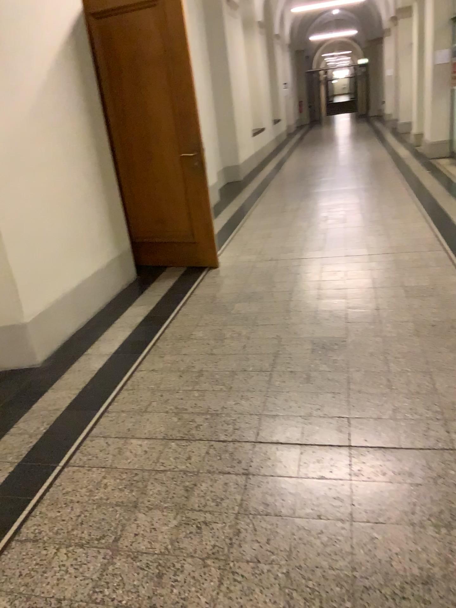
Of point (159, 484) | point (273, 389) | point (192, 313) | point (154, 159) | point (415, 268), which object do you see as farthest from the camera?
point (154, 159)

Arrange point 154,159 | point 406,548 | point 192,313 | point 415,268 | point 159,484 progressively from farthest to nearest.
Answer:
point 154,159, point 415,268, point 192,313, point 159,484, point 406,548

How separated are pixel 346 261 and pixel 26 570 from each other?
3.33 meters

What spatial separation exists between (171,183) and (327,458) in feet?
10.0

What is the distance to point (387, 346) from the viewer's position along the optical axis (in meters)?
2.85

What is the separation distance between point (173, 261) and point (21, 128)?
1983mm

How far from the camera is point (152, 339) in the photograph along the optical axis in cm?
330

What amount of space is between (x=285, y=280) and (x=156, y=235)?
1.38 metres

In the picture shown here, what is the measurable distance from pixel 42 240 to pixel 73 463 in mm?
1626

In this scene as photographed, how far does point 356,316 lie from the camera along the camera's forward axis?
3.28 metres

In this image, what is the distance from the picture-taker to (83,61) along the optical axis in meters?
3.92

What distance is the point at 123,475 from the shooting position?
2094 millimetres

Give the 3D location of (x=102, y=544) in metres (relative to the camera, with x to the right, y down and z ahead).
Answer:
(-0.44, 0.86, 1.77)

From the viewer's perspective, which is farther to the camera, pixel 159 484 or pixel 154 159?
pixel 154 159

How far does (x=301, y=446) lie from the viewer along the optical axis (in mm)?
2133

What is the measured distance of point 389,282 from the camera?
374 cm

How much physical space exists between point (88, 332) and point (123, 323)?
256 mm

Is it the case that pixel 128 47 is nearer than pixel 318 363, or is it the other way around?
pixel 318 363

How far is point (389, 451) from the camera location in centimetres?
204

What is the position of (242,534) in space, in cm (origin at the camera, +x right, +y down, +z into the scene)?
(5, 81, 173)

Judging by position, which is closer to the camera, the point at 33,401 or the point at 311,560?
the point at 311,560

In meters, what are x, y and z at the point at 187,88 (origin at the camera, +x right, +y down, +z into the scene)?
(-0.32, -1.72, 4.15)

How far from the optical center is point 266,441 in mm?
2193
